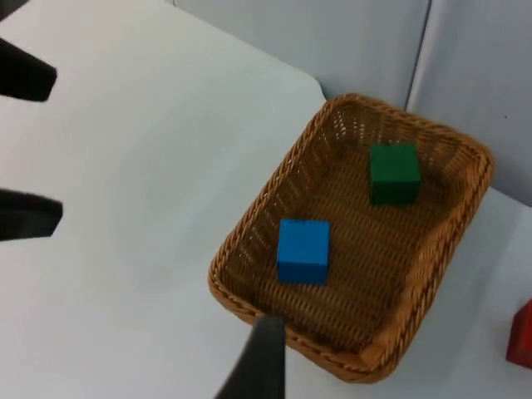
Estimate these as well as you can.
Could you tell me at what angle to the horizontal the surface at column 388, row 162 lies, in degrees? 3 deg
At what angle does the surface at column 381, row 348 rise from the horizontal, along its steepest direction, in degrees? 69 deg
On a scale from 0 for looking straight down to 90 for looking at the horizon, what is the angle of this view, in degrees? 32 deg
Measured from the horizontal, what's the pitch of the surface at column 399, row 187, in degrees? 89 deg
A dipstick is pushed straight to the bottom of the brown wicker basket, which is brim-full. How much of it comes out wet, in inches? 2.2 inches
